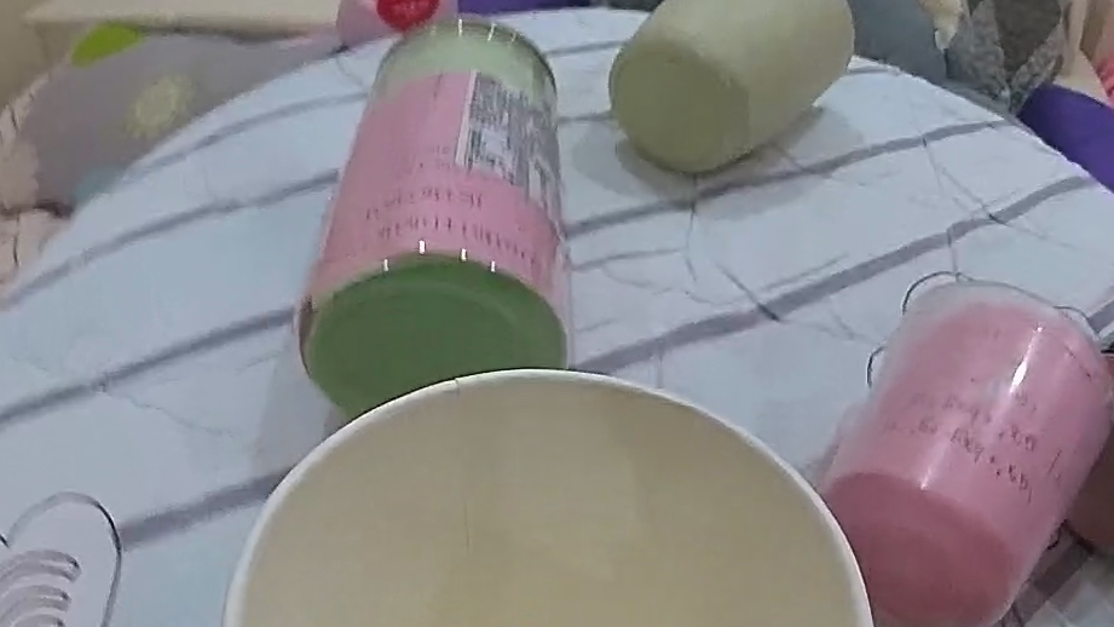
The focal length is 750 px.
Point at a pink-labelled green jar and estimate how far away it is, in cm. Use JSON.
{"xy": [438, 228], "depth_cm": 16.2}
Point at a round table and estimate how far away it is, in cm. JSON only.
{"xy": [740, 264], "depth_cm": 25.3}
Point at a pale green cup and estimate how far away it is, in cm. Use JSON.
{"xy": [728, 70], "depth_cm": 25.1}
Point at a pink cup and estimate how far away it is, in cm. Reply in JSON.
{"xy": [958, 470], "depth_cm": 13.7}
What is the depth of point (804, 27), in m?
0.273
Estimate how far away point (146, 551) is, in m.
0.171
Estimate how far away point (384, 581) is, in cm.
10.1
